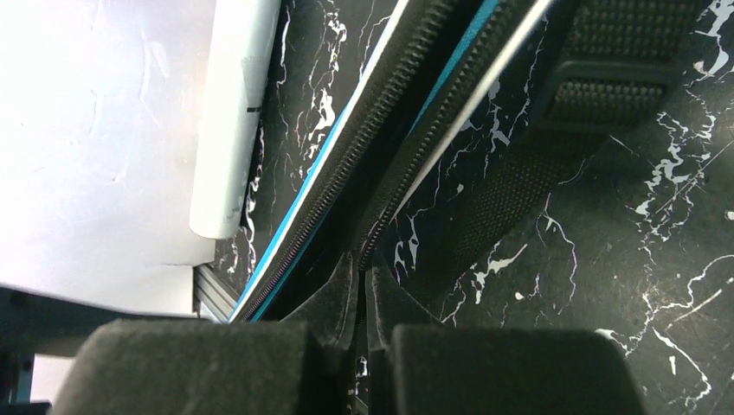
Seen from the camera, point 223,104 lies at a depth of 43.3 centimetres.
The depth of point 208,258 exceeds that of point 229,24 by 29.3 centimetres.
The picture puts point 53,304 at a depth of 17.1 centimetres.
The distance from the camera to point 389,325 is 7.7 centimetres.
